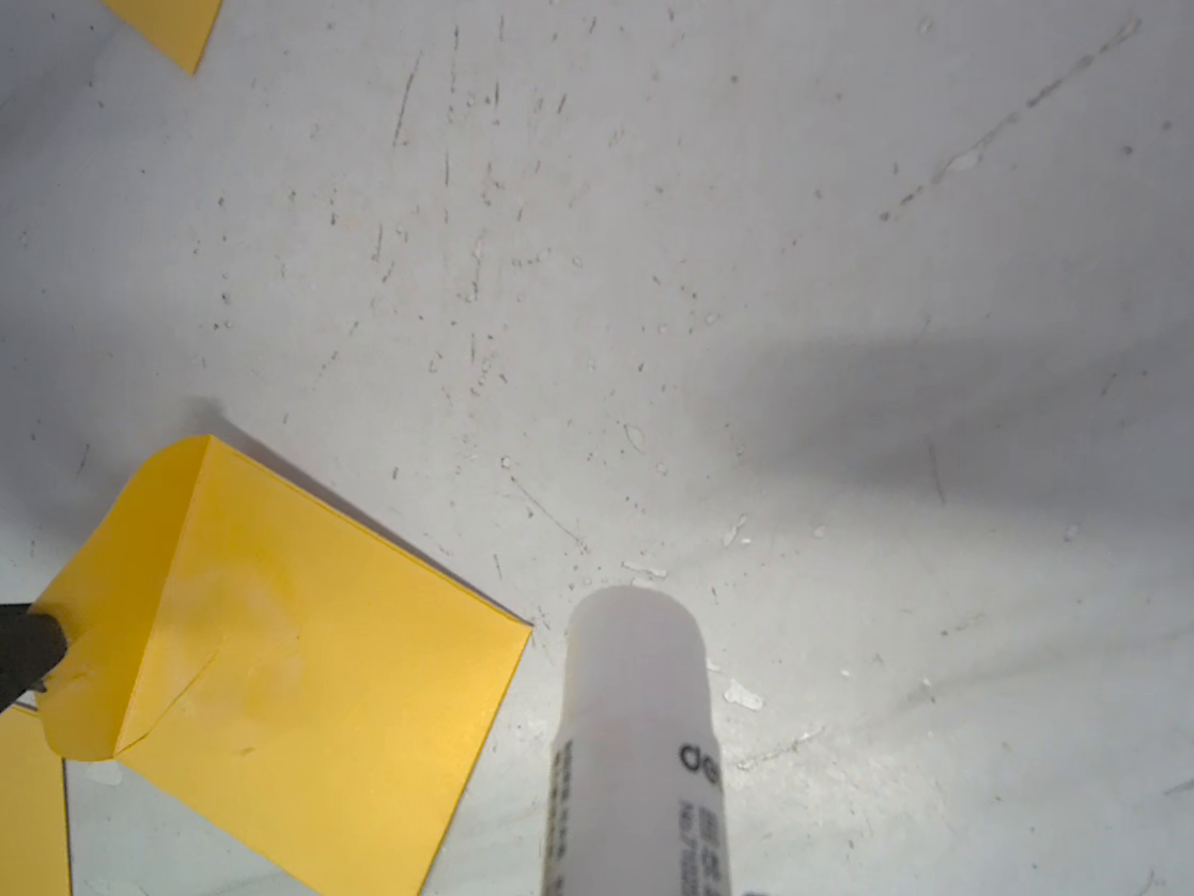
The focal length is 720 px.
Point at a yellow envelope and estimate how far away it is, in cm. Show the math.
Location: (281, 669)
Endpoints: (73, 559), (465, 783)
Size in the image = √((465 − 73)² + (783 − 559)²) = 451 px
Real size ≈ 13.0 cm
Depth = focal length × real size ÷ size in the image = 720 × 13.0 ÷ 451 = 20.8 cm
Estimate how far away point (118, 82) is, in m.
0.209
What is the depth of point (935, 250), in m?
0.155
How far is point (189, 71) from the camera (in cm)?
20.1
